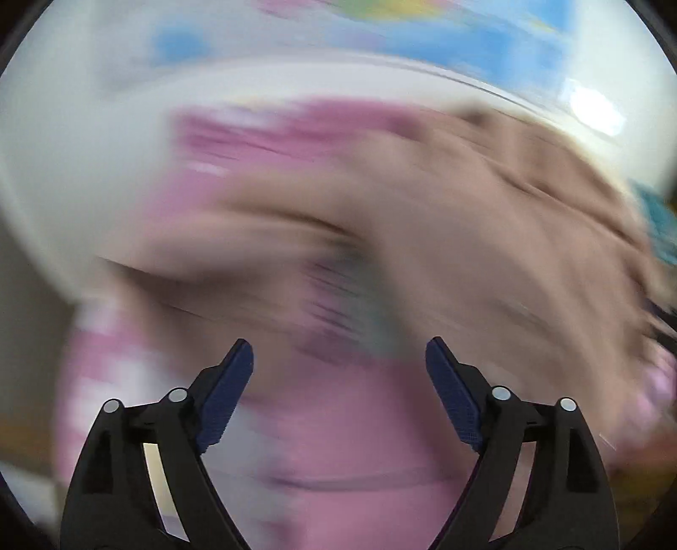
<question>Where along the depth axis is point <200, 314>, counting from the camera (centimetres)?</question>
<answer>17.9 cm</answer>
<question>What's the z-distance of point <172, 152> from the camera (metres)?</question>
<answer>0.353 m</answer>
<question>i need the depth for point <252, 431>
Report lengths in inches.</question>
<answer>5.3 in</answer>
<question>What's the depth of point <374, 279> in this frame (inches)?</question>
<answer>8.5 in</answer>
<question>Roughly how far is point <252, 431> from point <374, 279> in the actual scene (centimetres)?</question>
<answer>15.0 cm</answer>
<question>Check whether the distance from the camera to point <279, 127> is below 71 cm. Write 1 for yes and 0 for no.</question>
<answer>1</answer>
